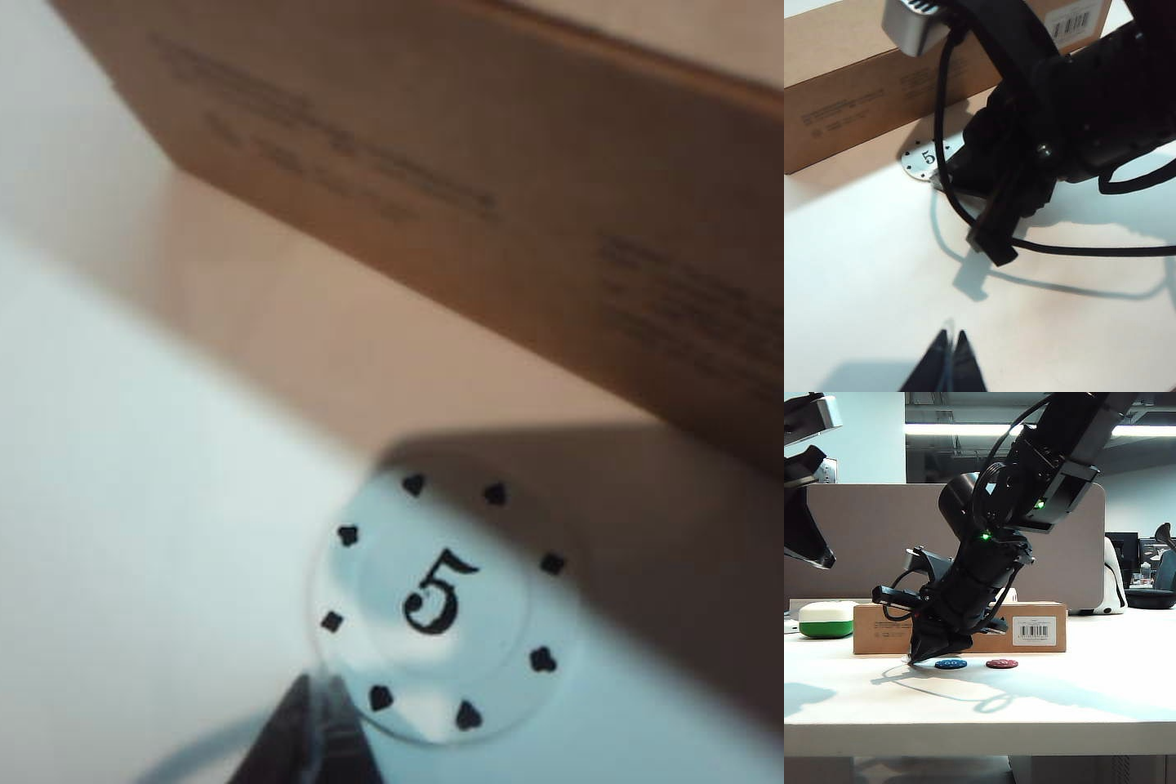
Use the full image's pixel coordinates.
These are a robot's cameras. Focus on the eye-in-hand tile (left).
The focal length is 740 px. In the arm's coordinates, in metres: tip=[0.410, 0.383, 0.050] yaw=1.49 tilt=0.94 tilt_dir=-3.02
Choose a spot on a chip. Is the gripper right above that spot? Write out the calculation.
Chip: at (438, 598)
Going straight down, the gripper lands at: (347, 678)
Gap right in the image ≈ 0.013 m
Gap up in the image ≈ 0.011 m
Image right, in the arm's axes = (cos(yaw), sin(yaw)) = (cos(1.49), sin(1.49)) = (0.081, 0.997)
Image up, in the arm's axes = (-sin(yaw), cos(yaw)) = (-0.997, 0.081)
Move = gap right × image right + gap up × image up = 0.013 × (0.081, 0.997) + 0.011 × (-0.997, 0.081) = (-0.010, 0.014) m
New position = tip + move = (0.410, 0.383) + (-0.010, 0.014) = (0.400, 0.397) m
Length of the move = √((-0.010)² + 0.014²) = 0.017 m
Lined up (within 0.02 m)? 0.017 < 0.02, so yes
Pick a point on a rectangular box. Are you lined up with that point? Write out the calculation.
Rectangular box: at (593, 247)
Going straight down, the gripper lands at: (347, 678)
Gap right in the image ≈ 0.038 m
Gap up in the image ≈ 0.040 m
Image right, in the arm's axes = (cos(yaw), sin(yaw)) = (cos(1.49), sin(1.49)) = (0.081, 0.997)
Image up, in the arm's axes = (-sin(yaw), cos(yaw)) = (-0.997, 0.081)
Move = gap right × image right + gap up × image up = 0.038 × (0.081, 0.997) + 0.040 × (-0.997, 0.081) = (-0.037, 0.041) m
New position = tip + move = (0.410, 0.383) + (-0.037, 0.041) = (0.373, 0.424) m
Length of the move = √((-0.037)² + 0.041²) = 0.055 m
Lined up (within 0.02 m)? 0.055 ≥ 0.02, so no
